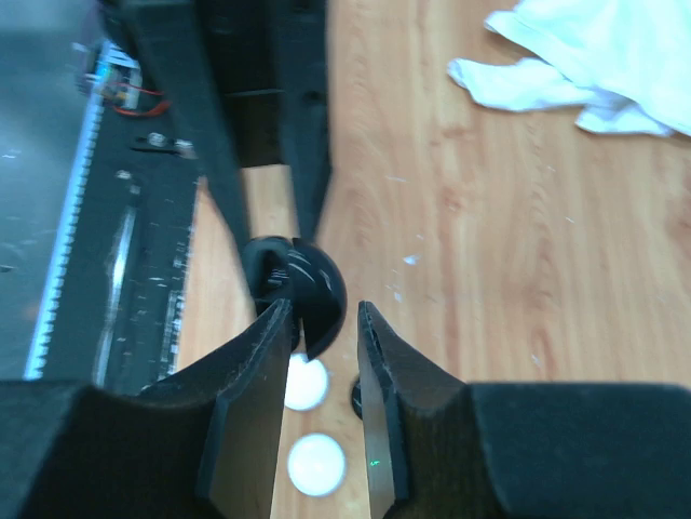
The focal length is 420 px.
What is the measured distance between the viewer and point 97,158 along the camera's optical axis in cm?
44.0

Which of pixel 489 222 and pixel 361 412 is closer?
pixel 361 412

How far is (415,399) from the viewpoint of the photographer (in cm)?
6.7

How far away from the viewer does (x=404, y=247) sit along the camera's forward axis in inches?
17.46

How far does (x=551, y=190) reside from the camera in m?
0.478

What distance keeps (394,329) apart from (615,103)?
37.3cm

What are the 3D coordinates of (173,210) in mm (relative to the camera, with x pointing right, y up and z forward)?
(-175, 48, 433)

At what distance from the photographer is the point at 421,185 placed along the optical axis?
0.466 m

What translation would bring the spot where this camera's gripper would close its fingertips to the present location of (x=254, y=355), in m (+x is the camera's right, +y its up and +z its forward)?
(-0.014, -0.003, -0.053)

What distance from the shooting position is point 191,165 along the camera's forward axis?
0.448 m

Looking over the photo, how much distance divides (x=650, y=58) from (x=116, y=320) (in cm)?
63.7

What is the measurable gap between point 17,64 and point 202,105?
466 mm

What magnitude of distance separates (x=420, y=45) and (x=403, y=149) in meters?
0.152

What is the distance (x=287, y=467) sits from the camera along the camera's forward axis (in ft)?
1.222

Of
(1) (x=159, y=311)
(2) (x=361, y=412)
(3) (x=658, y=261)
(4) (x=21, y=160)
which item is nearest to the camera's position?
(2) (x=361, y=412)

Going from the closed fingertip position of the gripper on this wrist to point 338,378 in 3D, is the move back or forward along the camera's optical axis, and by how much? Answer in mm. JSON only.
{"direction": "forward", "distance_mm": 250}

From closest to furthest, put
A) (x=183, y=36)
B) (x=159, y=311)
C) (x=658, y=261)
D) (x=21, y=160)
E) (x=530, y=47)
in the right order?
1. (x=183, y=36)
2. (x=159, y=311)
3. (x=21, y=160)
4. (x=658, y=261)
5. (x=530, y=47)

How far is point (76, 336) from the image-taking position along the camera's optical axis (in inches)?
15.26

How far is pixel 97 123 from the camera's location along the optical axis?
452 millimetres

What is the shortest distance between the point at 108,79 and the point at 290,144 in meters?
0.418

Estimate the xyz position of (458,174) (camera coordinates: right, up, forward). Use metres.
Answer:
(0.131, 0.093, 0.474)

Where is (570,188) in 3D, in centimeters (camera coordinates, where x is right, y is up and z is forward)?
(26.3, 7.8, 48.1)

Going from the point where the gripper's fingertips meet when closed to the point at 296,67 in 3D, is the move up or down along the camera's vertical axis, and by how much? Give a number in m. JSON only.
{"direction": "up", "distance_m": 0.090}

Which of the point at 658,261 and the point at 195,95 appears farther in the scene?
the point at 658,261

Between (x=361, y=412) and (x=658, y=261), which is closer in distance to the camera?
(x=361, y=412)

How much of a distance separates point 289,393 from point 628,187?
0.448m

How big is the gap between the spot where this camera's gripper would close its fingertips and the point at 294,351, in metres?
0.028
